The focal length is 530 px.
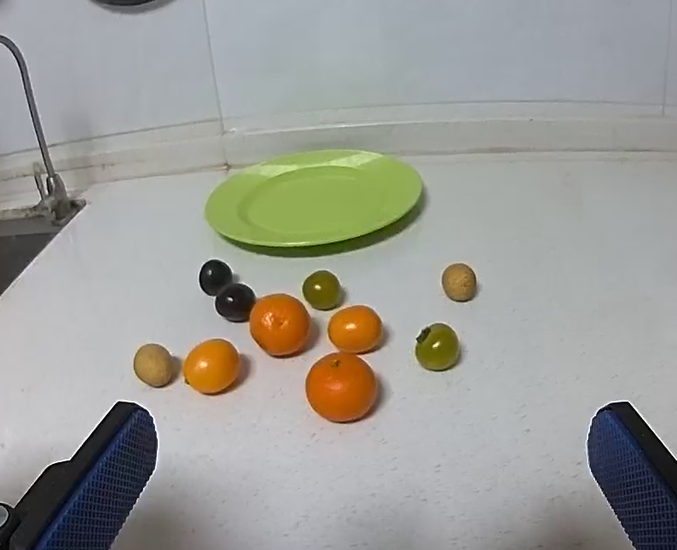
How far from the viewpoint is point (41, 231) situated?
1.971 ft

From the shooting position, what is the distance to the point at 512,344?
33.4 centimetres

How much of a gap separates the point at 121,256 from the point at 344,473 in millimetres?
336

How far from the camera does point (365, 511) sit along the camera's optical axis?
24.4 centimetres

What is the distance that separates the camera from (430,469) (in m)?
0.260

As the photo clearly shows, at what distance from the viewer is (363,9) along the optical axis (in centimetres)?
55.0

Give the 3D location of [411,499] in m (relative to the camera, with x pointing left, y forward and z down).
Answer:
(-0.035, 0.246, 0.113)

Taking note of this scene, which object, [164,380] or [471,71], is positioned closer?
[164,380]

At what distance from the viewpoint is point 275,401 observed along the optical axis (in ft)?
1.033

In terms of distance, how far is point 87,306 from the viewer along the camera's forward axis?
0.422m

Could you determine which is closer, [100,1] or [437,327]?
[437,327]

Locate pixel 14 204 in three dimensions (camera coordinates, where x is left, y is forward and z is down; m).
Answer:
(0.486, 0.672, -0.099)

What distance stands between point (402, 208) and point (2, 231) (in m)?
0.549

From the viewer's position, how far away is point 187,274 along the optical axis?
450 millimetres

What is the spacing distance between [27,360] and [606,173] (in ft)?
2.015

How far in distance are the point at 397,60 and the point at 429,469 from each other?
0.479 metres

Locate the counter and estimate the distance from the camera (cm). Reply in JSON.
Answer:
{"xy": [622, 311], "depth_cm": 34.3}

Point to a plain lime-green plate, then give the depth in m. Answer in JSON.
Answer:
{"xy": [315, 199], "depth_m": 0.538}

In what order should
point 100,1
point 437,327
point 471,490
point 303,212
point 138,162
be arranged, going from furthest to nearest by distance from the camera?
point 138,162, point 100,1, point 303,212, point 437,327, point 471,490
